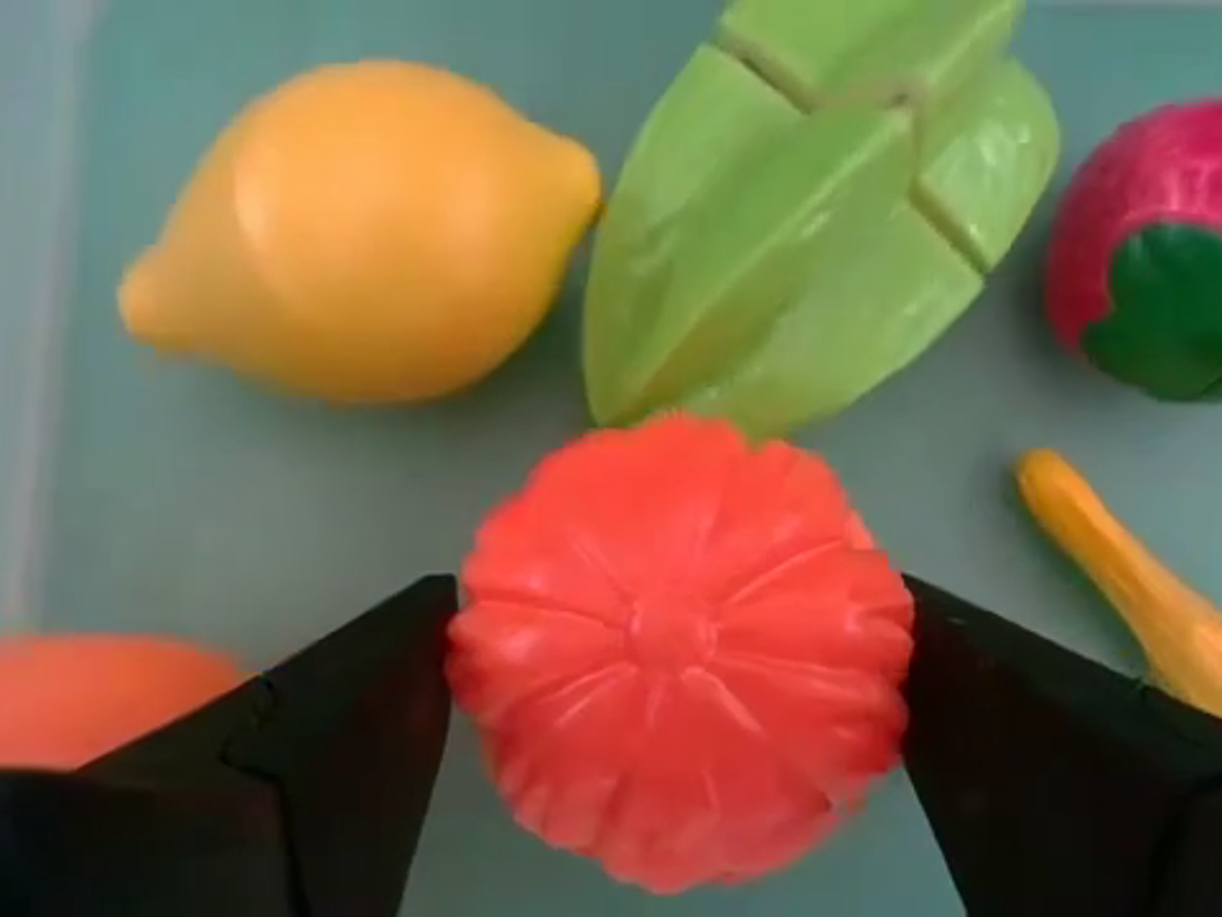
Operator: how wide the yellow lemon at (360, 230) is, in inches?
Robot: Roughly 1.8 inches.
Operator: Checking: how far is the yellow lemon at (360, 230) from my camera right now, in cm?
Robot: Roughly 9.3 centimeters.
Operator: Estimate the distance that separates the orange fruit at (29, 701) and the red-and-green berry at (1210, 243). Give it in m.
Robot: Roughly 0.148 meters.
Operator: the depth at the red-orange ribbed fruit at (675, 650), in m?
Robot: Roughly 0.081 meters.
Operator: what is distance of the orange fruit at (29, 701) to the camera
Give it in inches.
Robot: Roughly 3.0 inches.
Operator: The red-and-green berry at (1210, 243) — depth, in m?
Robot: Roughly 0.108 meters.
